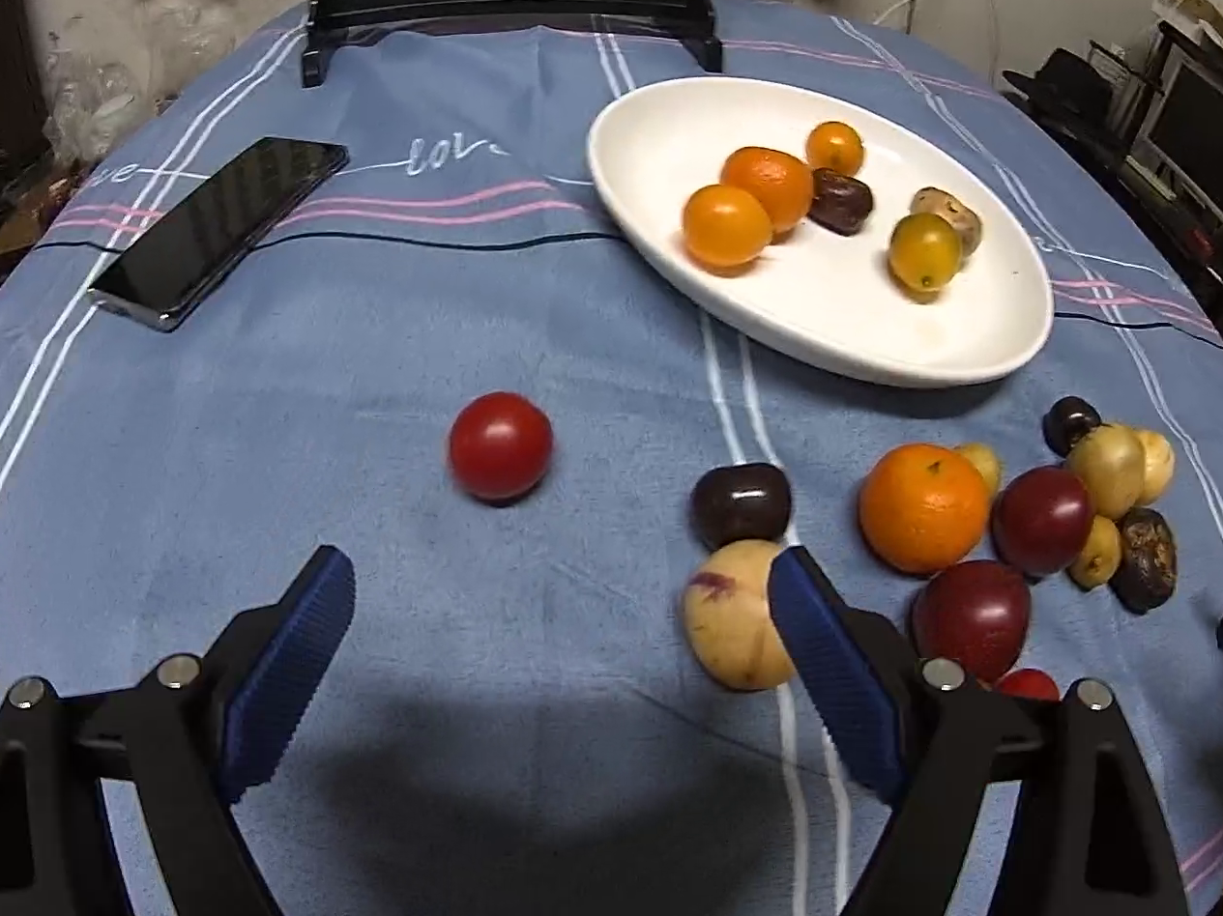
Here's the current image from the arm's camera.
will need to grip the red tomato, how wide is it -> My estimate is 3.2 centimetres.
